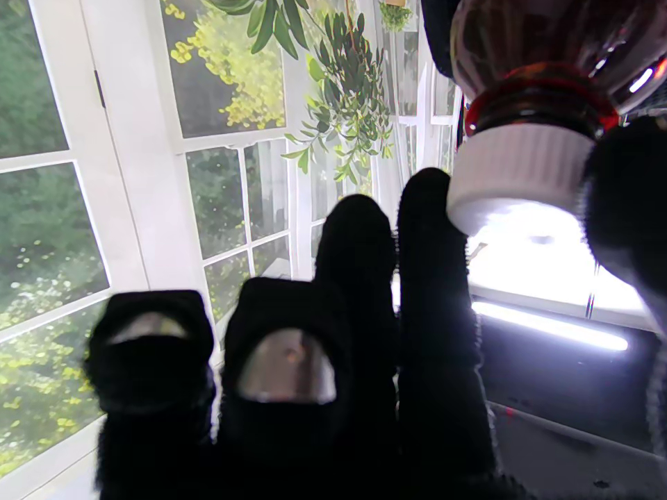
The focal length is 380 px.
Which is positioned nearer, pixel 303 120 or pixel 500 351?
pixel 303 120

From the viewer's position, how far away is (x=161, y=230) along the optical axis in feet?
1.647

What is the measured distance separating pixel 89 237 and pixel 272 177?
30.3 cm

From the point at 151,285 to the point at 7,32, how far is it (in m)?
0.310

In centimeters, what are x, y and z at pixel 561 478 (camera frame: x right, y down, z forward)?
(134.8, 136.4, 229.7)

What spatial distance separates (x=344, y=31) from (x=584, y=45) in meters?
0.754

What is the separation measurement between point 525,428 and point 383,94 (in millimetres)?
2523

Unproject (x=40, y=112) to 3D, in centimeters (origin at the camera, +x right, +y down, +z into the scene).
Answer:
(-29.5, -13.9, 36.6)

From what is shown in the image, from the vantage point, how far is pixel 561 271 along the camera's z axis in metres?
2.477

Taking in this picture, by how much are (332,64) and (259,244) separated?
0.364 metres

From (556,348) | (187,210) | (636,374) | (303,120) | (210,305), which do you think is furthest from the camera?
(556,348)

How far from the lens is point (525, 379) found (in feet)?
8.813

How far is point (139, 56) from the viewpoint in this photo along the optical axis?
42.7 centimetres

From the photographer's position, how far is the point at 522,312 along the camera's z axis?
8.594 ft

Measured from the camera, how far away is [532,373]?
268.2 centimetres

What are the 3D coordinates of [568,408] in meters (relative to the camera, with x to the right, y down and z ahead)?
(1.517, 1.029, 2.507)

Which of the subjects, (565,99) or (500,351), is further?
(500,351)

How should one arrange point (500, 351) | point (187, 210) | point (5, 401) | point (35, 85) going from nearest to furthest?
point (35, 85) < point (5, 401) < point (187, 210) < point (500, 351)

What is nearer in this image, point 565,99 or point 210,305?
point 565,99

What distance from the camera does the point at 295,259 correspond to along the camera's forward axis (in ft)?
2.523

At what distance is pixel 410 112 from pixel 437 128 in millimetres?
185

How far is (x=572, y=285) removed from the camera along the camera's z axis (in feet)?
8.066

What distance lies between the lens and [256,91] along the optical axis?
571 mm
